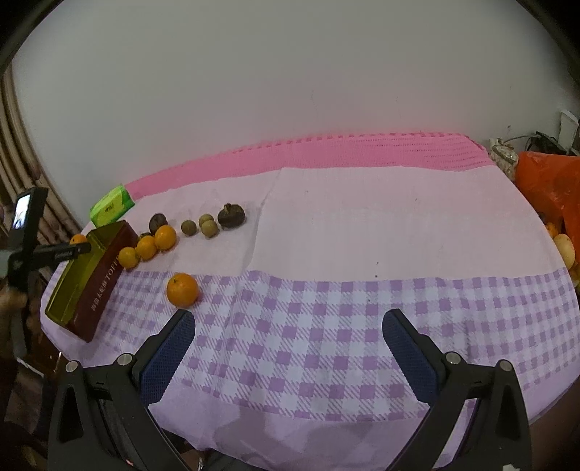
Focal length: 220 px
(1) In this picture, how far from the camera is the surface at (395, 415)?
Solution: about 0.123 m
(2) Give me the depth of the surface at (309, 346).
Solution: about 0.184 m
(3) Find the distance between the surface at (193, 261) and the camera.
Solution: about 0.292 m
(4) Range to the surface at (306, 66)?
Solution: about 0.368 m
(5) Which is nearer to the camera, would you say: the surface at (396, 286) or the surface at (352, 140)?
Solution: the surface at (396, 286)
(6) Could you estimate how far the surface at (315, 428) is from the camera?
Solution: about 0.131 m
